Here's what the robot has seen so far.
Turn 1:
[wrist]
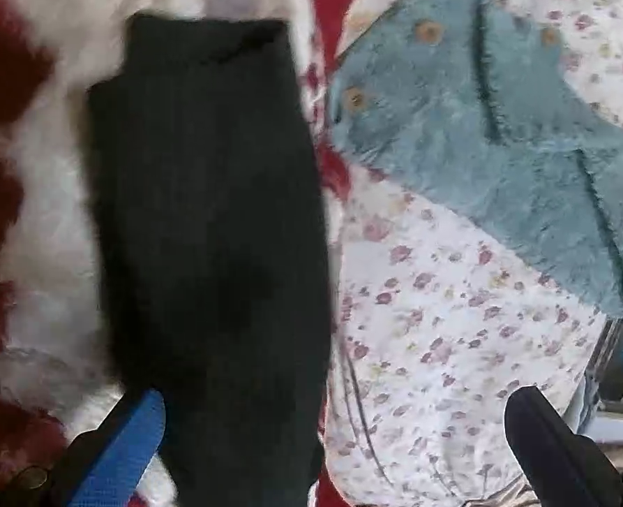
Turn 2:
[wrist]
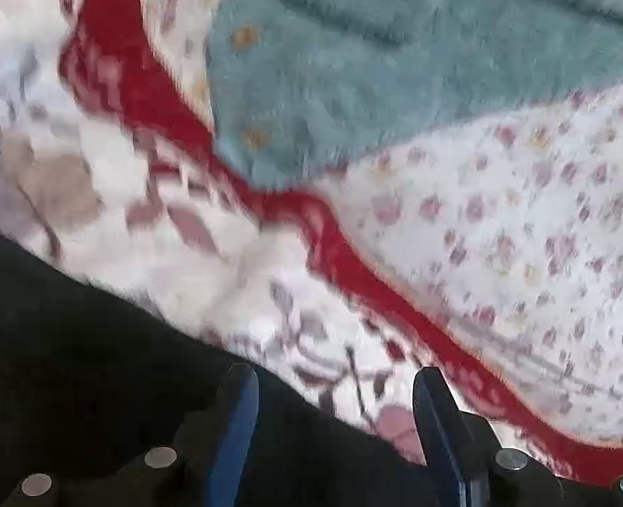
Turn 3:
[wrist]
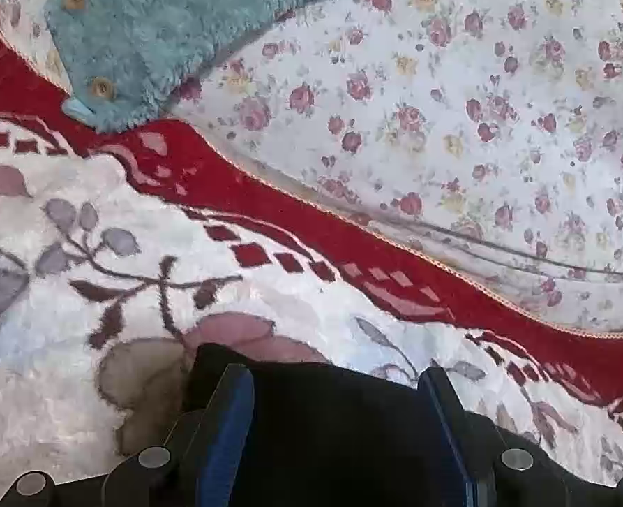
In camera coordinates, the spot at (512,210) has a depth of 46.5cm.
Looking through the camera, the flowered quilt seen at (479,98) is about 44.8cm away.
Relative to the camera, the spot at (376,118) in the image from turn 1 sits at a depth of 45.1cm.
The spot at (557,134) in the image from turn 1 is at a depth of 47.1cm.
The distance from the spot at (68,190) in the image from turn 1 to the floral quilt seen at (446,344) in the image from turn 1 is 65.1cm.
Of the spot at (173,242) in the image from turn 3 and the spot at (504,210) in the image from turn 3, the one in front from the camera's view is the spot at (173,242) in the image from turn 3.
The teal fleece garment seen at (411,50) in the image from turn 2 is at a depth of 44.2cm.
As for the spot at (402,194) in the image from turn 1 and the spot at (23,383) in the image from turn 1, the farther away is the spot at (402,194) in the image from turn 1.
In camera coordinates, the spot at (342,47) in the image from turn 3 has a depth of 41.6cm.
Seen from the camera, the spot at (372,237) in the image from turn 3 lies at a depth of 45.5cm.
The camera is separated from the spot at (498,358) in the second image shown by 52.5cm.
